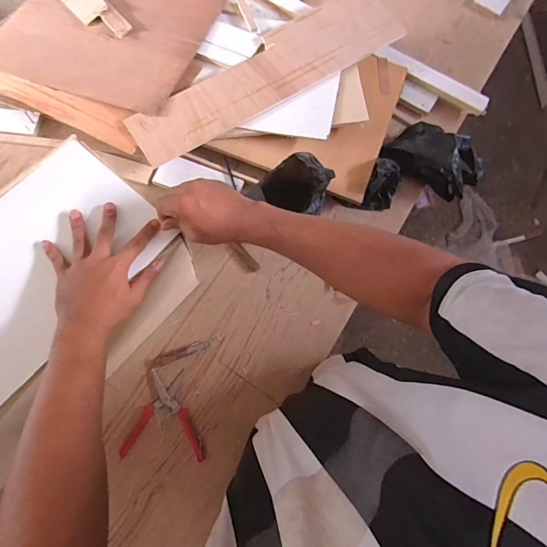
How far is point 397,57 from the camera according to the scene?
37.93 inches

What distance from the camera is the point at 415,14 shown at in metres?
1.078

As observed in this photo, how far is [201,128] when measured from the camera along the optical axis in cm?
80.9

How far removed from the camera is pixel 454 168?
84.2 centimetres

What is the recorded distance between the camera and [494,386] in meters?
0.280

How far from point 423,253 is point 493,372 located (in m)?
0.137

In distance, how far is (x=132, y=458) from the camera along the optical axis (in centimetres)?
68.7

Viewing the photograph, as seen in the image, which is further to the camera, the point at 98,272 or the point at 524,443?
the point at 98,272

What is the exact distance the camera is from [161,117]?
803mm

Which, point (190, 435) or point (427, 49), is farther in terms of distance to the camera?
point (427, 49)

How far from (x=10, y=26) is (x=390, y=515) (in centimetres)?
129.8

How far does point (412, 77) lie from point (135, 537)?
1.185 m

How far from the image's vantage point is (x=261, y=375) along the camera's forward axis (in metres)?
0.759

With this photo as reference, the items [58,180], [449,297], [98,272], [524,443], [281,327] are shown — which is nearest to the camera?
[524,443]

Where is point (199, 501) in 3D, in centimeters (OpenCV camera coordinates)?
(-13.7, 40.9, 68.8)

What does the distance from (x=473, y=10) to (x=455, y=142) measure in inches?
22.37

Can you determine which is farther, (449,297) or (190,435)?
(190,435)

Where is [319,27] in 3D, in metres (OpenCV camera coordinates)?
(0.117, -0.633, 0.893)

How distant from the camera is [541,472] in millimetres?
222

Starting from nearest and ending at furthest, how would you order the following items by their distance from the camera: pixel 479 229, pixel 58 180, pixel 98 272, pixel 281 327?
pixel 98 272
pixel 58 180
pixel 281 327
pixel 479 229

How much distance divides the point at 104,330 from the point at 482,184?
2.041m

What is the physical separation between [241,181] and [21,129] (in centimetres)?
55.1

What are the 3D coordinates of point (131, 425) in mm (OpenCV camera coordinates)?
(-271, 286, 700)
